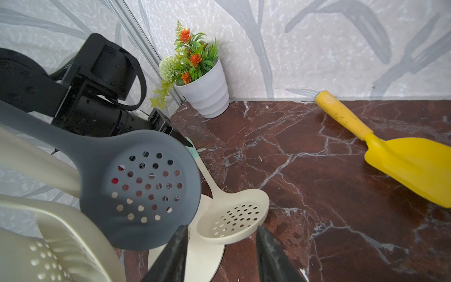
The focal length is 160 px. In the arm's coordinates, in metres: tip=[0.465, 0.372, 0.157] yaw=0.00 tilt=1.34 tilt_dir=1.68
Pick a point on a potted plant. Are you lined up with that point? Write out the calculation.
Potted plant: pixel (191, 71)
Spot straight below the gripper: (272, 281)
Error right in the picture ≈ -0.070 m
Error up in the picture ≈ 0.324 m
Picture right, in the arm's axes = (cos(yaw), sin(yaw)) = (cos(0.00), sin(0.00)) = (1.000, 0.000)
Picture up, in the arm's axes = (-sin(yaw), cos(yaw)) = (0.000, 1.000)
Move = error right × picture right + error up × picture up = -0.070 × (1.000, 0.000) + 0.324 × (0.000, 1.000) = (-0.070, 0.324) m
Target = tip + move = (0.465, 0.372) + (-0.070, 0.324) = (0.395, 0.696) m
Length of the move = √((-0.070)² + 0.324²) = 0.331 m
Lined up (within 0.02 m)? 0.331 ≥ 0.02, so no
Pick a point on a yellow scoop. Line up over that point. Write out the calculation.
Yellow scoop: pixel (404, 158)
Spot straight below the gripper: (272, 281)
Error right in the picture ≈ 0.187 m
Error up in the picture ≈ 0.098 m
Picture right, in the arm's axes = (cos(yaw), sin(yaw)) = (cos(0.00), sin(0.00)) = (1.000, 0.000)
Picture up, in the arm's axes = (-sin(yaw), cos(yaw)) = (0.000, 1.000)
Move = error right × picture right + error up × picture up = 0.187 × (1.000, 0.000) + 0.098 × (0.000, 1.000) = (0.187, 0.098) m
Target = tip + move = (0.465, 0.372) + (0.187, 0.098) = (0.652, 0.470) m
Length of the move = √(0.187² + 0.098²) = 0.211 m
Already lined up (within 0.02 m)? 0.211 ≥ 0.02, so no
